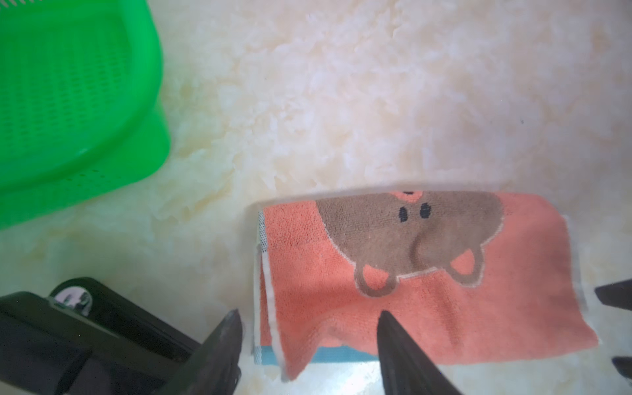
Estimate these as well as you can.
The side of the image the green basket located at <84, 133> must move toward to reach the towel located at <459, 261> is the right.
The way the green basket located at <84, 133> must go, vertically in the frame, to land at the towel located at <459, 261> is down.
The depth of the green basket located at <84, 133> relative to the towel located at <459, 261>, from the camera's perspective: closer.
